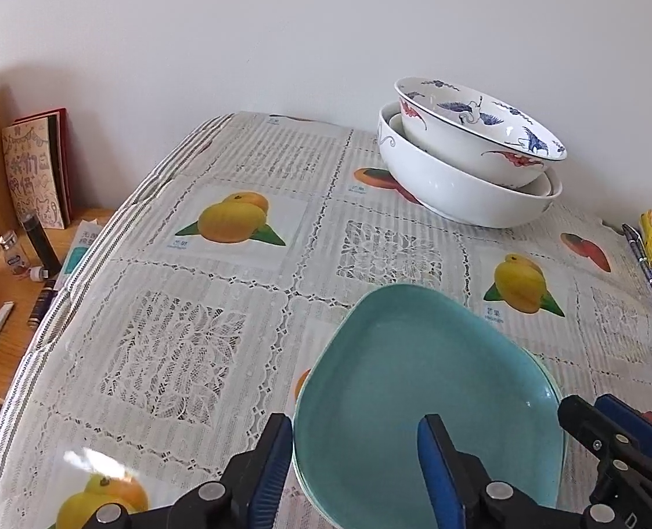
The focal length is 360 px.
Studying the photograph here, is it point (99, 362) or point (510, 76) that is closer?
point (99, 362)

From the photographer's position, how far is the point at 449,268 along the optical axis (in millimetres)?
277

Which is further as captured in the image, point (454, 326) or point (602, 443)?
point (454, 326)

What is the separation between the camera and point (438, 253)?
0.949 feet

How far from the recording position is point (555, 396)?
6.56 inches

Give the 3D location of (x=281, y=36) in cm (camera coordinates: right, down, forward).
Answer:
(-6.1, -29.3, 38.5)

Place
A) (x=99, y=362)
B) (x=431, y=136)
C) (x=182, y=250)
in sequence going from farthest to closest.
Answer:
(x=431, y=136) > (x=182, y=250) > (x=99, y=362)

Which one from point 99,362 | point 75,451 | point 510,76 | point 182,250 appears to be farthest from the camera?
point 510,76

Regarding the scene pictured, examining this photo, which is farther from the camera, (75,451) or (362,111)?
(362,111)

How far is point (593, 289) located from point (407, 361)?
0.263 m

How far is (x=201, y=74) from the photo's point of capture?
1.384 feet

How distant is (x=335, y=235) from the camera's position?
0.287 m

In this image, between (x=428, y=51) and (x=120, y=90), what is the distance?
17.02 inches

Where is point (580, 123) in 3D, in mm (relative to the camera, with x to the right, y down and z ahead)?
(338, -217, 376)

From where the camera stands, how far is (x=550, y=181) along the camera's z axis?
31.5 centimetres

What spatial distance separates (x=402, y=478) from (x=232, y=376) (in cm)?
10.9

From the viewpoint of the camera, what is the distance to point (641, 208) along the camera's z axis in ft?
1.368

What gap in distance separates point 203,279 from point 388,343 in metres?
0.134

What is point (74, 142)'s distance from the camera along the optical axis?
487mm

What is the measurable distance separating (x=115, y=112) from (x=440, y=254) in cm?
51.8

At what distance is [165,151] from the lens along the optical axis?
19.69 inches

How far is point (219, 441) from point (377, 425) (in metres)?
0.083

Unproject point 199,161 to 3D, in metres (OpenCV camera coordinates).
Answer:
(-0.132, -0.112, 0.349)
